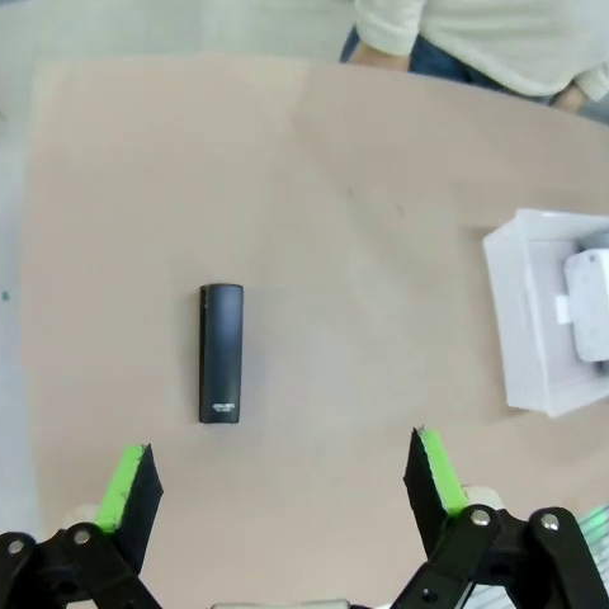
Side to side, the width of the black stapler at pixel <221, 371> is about 0.03 m.
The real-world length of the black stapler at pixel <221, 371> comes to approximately 0.11 m.
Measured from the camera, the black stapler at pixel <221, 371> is 0.35 m away.
